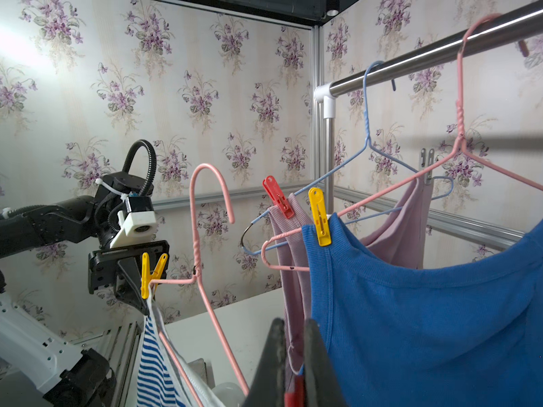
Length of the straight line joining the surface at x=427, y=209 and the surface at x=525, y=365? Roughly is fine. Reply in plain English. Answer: The 3D distance between the surface at x=427, y=209 and the surface at x=525, y=365 comes to 22 cm.
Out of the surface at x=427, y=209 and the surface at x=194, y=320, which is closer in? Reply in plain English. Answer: Weighing the surface at x=427, y=209 against the surface at x=194, y=320 for camera distance, the nearer is the surface at x=427, y=209.
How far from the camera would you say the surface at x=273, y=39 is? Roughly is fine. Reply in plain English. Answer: Along the camera's viewing axis, the surface at x=273, y=39 is 81 cm out.
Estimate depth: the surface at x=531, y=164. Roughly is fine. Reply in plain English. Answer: In this image, the depth of the surface at x=531, y=164 is roughly 37 cm.
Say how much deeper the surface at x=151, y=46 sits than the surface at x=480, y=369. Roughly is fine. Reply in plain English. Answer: The surface at x=151, y=46 is farther from the camera than the surface at x=480, y=369 by 46 cm.
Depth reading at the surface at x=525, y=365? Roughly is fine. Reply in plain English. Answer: Along the camera's viewing axis, the surface at x=525, y=365 is 22 cm out.
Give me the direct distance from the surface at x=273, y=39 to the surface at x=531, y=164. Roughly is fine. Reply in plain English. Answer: From the surface at x=273, y=39 to the surface at x=531, y=164 it is 80 cm.
